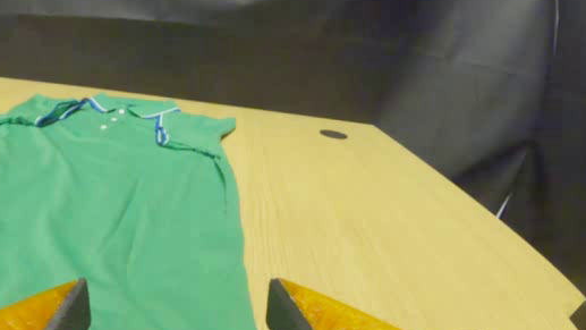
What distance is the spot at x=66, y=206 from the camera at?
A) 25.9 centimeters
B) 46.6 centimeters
A
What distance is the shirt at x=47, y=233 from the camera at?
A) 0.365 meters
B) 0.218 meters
B
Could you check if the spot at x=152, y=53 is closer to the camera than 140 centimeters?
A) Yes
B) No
A
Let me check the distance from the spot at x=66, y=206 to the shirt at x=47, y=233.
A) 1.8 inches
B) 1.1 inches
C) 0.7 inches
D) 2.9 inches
A
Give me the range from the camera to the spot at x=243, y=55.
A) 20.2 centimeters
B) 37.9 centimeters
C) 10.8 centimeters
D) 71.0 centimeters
D
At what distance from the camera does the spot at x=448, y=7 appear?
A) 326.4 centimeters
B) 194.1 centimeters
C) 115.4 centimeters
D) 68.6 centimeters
D
